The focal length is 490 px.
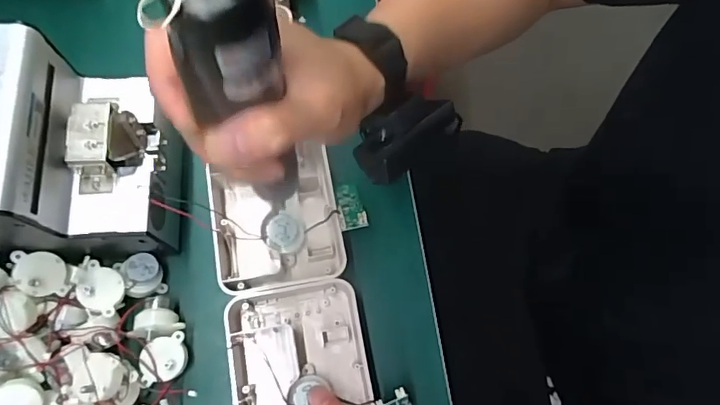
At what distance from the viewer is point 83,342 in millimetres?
371

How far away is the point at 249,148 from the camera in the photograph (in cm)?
21.5

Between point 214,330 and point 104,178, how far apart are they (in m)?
0.150

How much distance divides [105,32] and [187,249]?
260 millimetres

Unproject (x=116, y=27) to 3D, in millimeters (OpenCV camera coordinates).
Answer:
(-249, -179, 504)

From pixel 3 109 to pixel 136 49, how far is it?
0.253 m

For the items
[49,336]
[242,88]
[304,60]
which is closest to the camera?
[242,88]

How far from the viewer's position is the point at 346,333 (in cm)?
40.5

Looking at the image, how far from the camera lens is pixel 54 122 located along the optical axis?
1.165 ft

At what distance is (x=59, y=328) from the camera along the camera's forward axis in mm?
374

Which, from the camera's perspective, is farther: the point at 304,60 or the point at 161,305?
the point at 161,305

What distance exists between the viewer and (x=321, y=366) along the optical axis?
39.7 cm

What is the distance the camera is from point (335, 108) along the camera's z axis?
0.791ft

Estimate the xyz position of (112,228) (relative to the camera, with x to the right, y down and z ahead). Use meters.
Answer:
(-0.173, 0.018, 0.345)

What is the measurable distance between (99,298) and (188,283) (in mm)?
69

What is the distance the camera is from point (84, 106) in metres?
0.340

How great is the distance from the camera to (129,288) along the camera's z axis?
384 millimetres

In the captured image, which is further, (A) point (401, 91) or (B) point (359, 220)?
(B) point (359, 220)

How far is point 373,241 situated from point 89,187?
22.2 cm

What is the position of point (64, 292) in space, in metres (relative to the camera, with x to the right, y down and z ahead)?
(-0.220, 0.067, 0.369)

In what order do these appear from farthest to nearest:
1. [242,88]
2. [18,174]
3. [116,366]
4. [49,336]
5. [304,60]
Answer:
[49,336], [116,366], [18,174], [304,60], [242,88]

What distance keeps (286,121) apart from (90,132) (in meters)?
0.193

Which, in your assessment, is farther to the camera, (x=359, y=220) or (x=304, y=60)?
(x=359, y=220)
